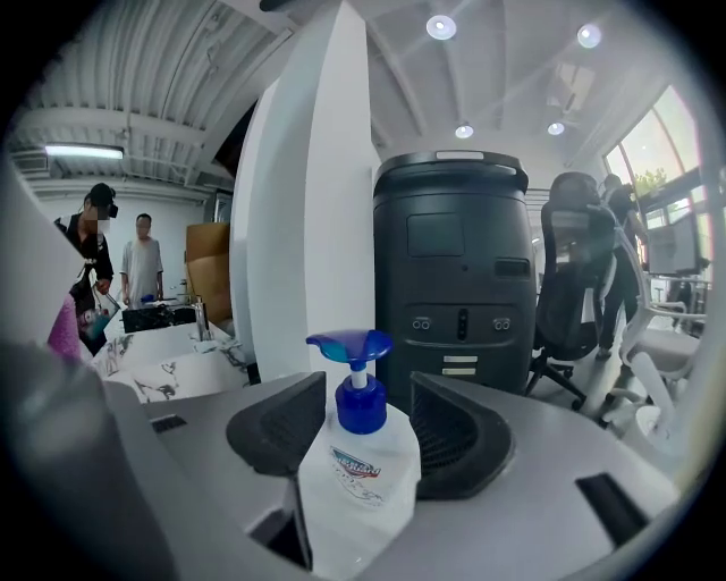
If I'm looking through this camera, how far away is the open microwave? No open microwave in view, so I can't say.
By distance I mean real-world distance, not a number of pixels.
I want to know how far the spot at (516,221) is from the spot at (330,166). 20.1in or so.
